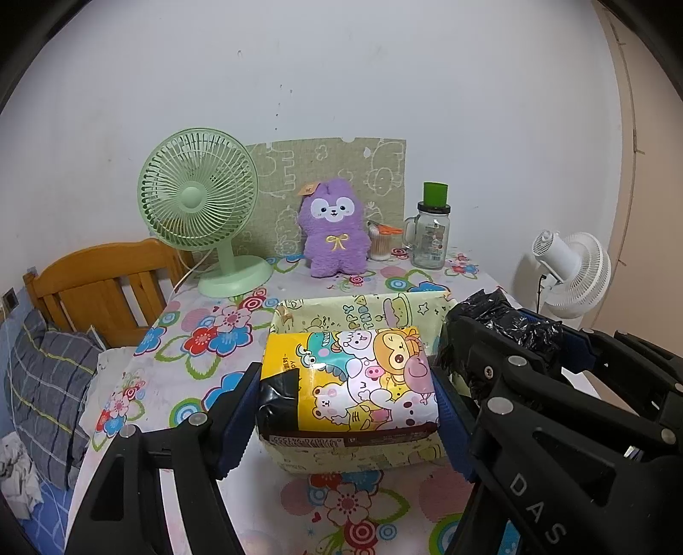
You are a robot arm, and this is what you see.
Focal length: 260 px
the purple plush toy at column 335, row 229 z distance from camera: 50.7 cm
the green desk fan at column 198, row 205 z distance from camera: 34.2 cm
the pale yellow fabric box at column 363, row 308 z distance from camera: 28.0 cm
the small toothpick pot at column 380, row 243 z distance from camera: 57.3 cm
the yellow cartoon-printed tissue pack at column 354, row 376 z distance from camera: 10.3 cm
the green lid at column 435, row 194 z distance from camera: 47.7 cm
